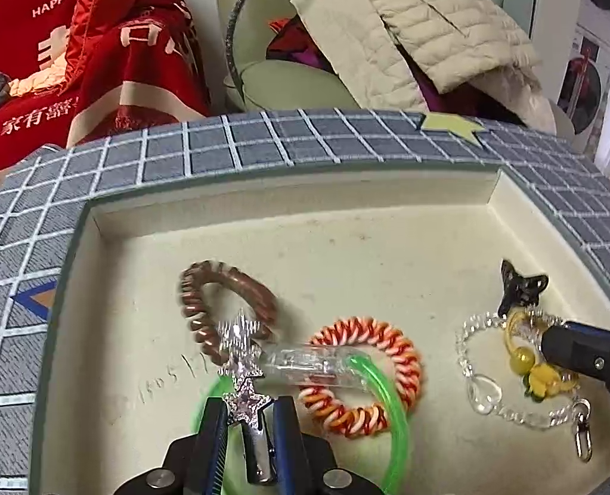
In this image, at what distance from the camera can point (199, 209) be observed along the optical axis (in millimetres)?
210

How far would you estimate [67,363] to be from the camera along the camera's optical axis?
12.1 cm

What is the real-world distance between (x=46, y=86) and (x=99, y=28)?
32.2cm

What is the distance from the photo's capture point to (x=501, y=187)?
0.834 ft

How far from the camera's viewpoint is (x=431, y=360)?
15.8 centimetres

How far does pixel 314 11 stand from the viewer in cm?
67.9

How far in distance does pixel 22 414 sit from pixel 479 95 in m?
0.823

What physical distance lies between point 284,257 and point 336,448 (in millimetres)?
107

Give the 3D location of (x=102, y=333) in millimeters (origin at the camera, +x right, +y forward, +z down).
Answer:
(-97, 153, 39)

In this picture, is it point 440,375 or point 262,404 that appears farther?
point 440,375

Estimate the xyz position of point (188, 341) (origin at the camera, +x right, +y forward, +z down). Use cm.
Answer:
(-5.2, 15.6, 4.2)

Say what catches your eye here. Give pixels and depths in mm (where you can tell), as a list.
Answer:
- cream tray (140, 276): 184 mm
- brown coil tie (226, 296)
- green bangle (384, 436)
- silver star hair clip (244, 383): 125 mm
- beige jacket (420, 37): 551 mm
- orange coil tie (408, 370)

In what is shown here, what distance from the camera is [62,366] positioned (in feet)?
0.383

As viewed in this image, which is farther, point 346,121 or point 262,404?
point 346,121

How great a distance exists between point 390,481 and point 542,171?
1.255ft

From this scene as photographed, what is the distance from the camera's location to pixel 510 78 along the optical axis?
640mm

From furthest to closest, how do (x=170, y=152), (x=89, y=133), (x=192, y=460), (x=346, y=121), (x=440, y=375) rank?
(x=89, y=133) → (x=346, y=121) → (x=170, y=152) → (x=440, y=375) → (x=192, y=460)

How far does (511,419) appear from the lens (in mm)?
136
